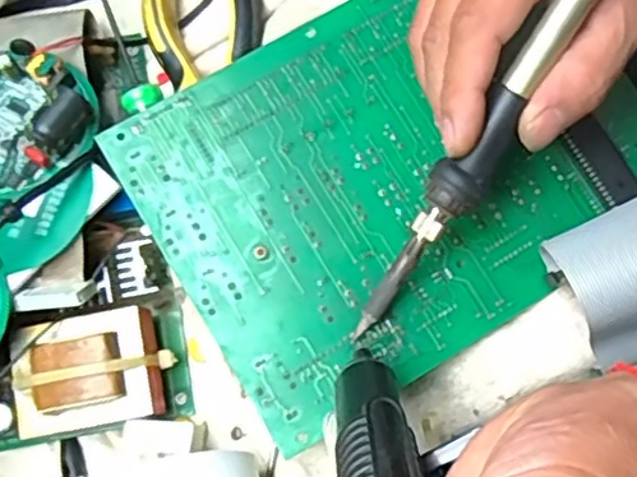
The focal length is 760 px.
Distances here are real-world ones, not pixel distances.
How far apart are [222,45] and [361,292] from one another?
5.99 inches

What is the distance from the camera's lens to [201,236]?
0.33 metres

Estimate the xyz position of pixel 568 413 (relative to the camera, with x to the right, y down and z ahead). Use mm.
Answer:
(64, 45, 190)

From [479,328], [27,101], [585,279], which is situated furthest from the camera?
[27,101]

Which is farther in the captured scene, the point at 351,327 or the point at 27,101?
the point at 27,101

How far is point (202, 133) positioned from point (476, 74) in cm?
12.7

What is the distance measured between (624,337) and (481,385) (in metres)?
0.07

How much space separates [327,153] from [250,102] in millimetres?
41

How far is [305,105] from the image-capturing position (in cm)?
34.2

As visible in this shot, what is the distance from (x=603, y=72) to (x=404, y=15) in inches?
4.19

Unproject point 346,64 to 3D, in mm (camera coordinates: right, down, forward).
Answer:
(13, -78, 346)

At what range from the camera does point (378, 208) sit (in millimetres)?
332

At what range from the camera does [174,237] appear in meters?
0.33

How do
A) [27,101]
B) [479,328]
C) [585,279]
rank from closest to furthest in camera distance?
[585,279] < [479,328] < [27,101]

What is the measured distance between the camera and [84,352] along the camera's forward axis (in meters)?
0.33

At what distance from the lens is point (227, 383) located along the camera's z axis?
359 mm

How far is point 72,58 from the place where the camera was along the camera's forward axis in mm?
369

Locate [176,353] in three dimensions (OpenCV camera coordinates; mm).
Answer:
(-66, 54, 367)

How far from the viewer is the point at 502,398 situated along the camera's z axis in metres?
0.32

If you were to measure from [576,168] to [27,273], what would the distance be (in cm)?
24.2

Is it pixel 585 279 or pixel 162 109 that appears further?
pixel 162 109

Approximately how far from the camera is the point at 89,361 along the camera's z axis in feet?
1.09
